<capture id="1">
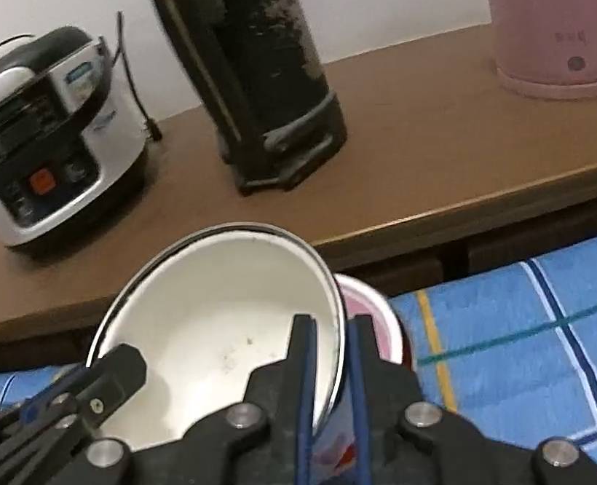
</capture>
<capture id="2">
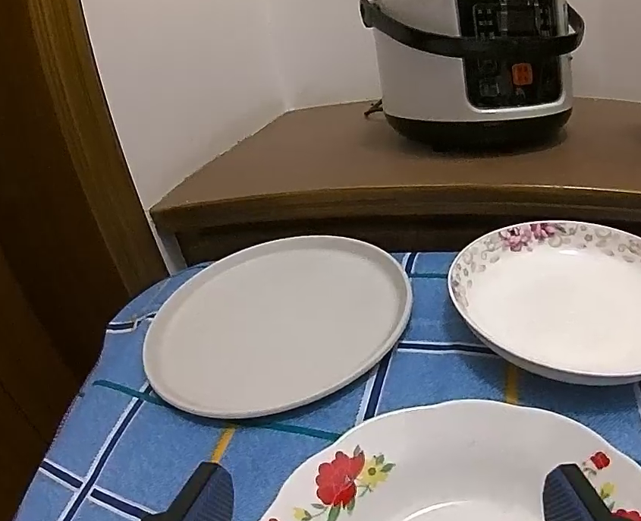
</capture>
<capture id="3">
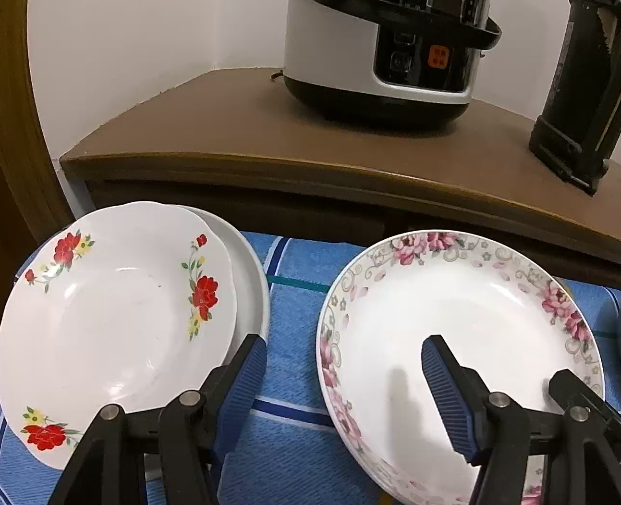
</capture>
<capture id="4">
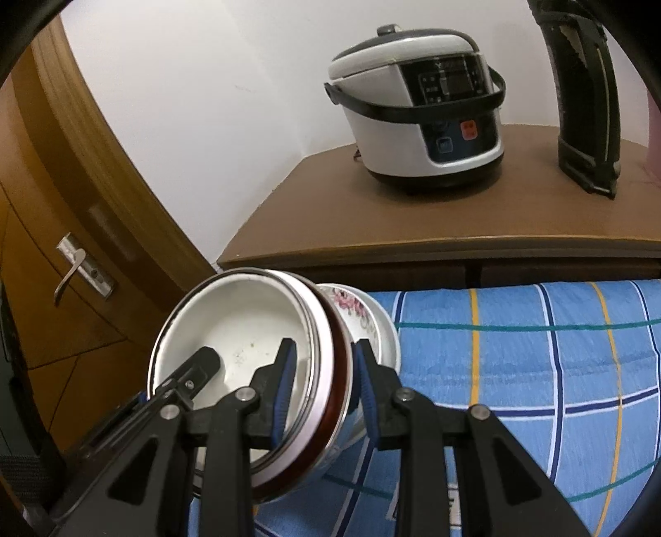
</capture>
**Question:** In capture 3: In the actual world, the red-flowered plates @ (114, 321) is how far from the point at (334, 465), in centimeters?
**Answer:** around 15.3 cm

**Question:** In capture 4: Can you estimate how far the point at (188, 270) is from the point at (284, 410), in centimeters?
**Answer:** around 32.5 cm

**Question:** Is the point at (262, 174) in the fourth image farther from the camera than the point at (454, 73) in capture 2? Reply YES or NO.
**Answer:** YES

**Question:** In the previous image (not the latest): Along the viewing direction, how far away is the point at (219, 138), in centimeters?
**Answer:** around 23.3 cm

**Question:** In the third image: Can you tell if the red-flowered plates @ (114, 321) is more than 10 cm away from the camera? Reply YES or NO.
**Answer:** YES

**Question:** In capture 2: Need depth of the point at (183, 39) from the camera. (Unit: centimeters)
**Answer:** around 52.9 cm

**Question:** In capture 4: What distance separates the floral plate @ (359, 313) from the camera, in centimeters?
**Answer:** around 21.9 cm

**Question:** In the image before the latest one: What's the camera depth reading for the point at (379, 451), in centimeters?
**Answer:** around 10.6 cm

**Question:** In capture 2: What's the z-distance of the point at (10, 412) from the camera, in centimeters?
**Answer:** around 49.1 cm

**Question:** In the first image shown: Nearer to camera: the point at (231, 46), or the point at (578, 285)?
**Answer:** the point at (578, 285)

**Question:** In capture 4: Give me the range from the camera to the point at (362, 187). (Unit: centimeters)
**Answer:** around 36.6 cm

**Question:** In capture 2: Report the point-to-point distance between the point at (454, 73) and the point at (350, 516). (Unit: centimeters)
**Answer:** around 37.1 cm

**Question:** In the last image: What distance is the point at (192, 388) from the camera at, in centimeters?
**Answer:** around 12.0 cm

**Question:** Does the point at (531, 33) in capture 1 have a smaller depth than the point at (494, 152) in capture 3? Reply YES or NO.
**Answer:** NO

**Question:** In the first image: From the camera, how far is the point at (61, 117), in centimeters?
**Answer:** around 36.2 cm

